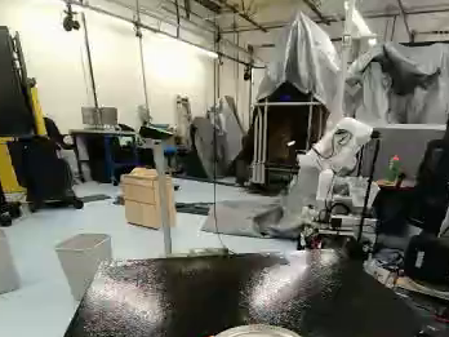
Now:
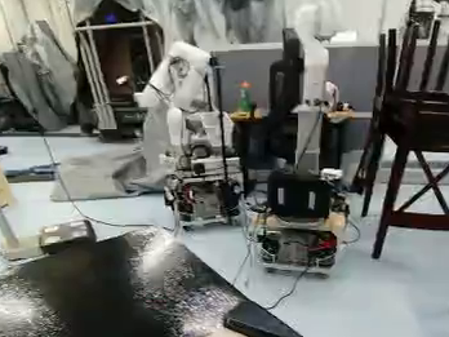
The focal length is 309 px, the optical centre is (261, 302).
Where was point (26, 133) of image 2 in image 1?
[193, 178]
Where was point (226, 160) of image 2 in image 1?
[364, 220]
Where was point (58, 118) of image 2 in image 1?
[220, 170]
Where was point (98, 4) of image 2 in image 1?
[279, 86]
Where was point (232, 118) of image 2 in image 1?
[379, 184]
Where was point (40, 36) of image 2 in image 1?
[225, 108]
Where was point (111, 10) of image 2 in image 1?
[288, 92]
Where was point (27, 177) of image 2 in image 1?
[189, 209]
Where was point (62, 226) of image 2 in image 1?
[207, 249]
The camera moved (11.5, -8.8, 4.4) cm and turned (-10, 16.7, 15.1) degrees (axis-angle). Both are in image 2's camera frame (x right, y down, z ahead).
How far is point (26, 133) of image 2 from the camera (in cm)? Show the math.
In image 1: (193, 178)
Lens distortion: small
Corrected for the turn = (193, 178) rotated by (10, -16.7, -15.1) degrees = (30, 128)
Shift in y = 128 − 133 = -5 px, too small to triangulate
Estimated depth ≈ 613.0 cm
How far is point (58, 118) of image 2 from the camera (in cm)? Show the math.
In image 1: (220, 170)
Lens distortion: small
Corrected for the turn = (220, 170) rotated by (10, -16.7, -15.1) degrees = (63, 114)
Shift in x = 63 − 58 = 5 px, too small to triangulate
Estimated depth ≈ 670.8 cm
